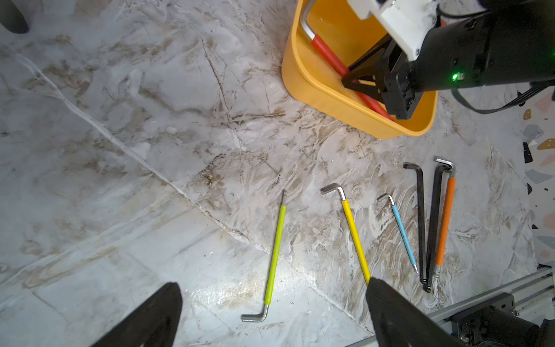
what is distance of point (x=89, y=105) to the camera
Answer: 20.8 cm
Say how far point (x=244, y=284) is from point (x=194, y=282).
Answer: 6.0 cm
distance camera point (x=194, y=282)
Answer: 23.1 cm
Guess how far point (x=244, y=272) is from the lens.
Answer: 25.0 cm
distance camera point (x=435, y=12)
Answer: 19.7 cm
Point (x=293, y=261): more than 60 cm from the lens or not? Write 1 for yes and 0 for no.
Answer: 0
